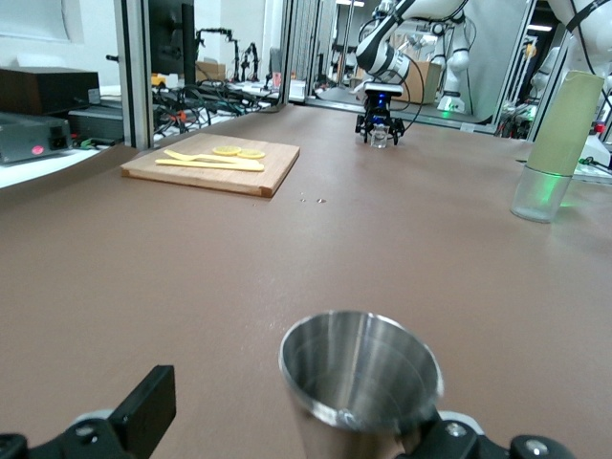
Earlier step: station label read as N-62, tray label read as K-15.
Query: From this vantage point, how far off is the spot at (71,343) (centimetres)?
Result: 25.5
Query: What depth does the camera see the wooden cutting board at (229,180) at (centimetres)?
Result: 56.8
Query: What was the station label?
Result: N-62
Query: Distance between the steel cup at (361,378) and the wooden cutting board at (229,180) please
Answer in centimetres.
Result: 46.2
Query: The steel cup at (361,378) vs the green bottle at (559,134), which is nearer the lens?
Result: steel cup
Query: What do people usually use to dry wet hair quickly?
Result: A hair dryer
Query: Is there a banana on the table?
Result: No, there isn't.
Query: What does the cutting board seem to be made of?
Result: It seems to be made of wood.
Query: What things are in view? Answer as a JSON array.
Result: ["metal cup", "gripper fingers", "cutting board", "yellow utensils", "yellow slices", "green object in a clear cup", "robot arms", "brown table", "cables", "monitor"]
